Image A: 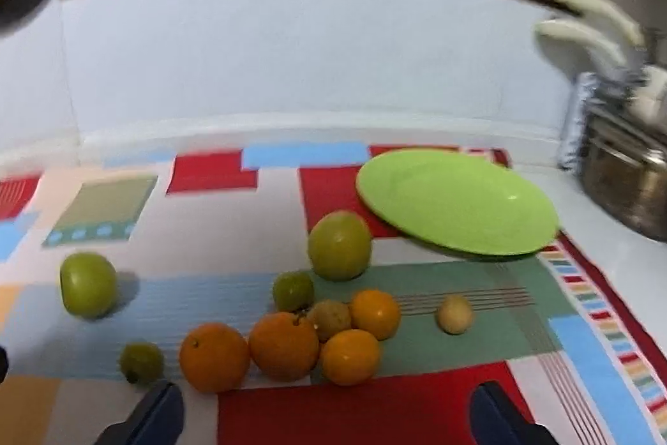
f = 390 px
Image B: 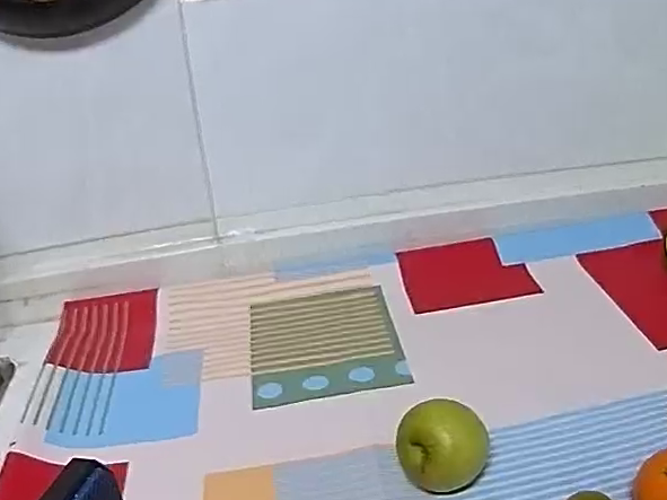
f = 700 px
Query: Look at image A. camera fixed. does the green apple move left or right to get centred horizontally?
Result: right
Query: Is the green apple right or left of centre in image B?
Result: right
